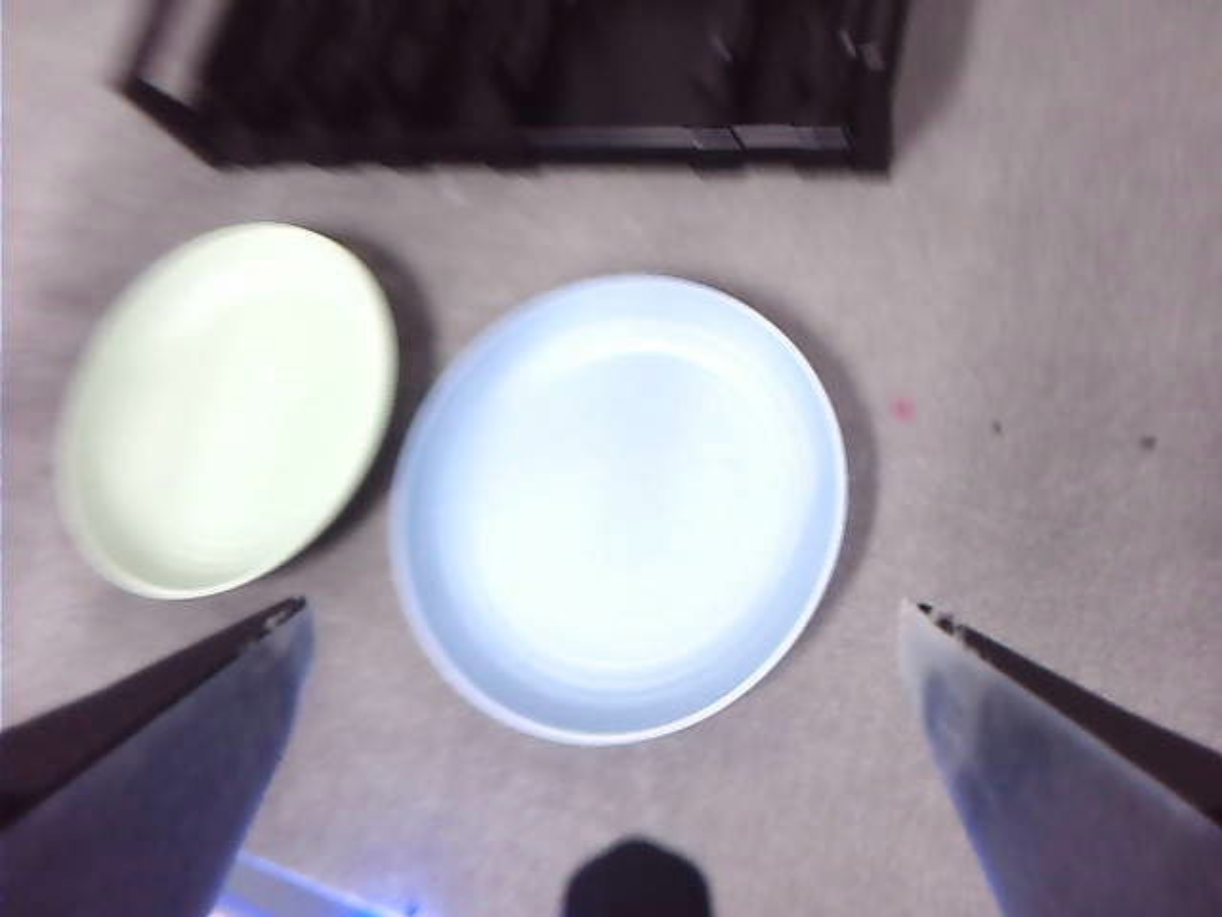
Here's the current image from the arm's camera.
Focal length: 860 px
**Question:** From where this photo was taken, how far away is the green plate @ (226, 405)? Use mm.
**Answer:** 467

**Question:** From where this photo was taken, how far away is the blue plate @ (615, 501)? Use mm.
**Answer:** 384

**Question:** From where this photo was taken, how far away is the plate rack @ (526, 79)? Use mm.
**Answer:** 449

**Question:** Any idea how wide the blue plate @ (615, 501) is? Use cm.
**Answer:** 20.8

